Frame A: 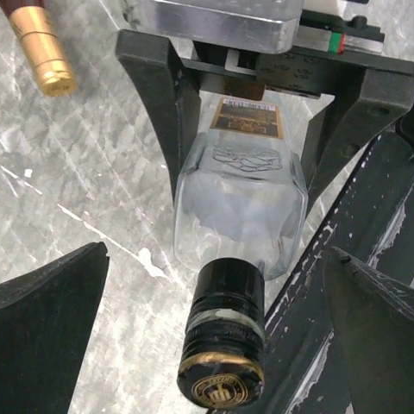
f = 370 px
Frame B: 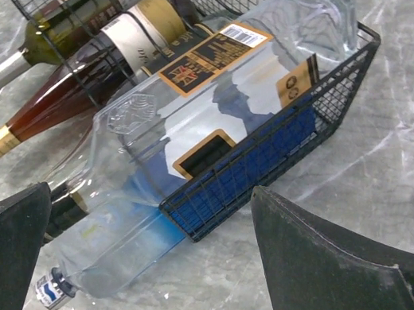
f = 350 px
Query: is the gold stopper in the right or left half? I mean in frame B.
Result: left
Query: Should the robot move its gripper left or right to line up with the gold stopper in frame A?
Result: left
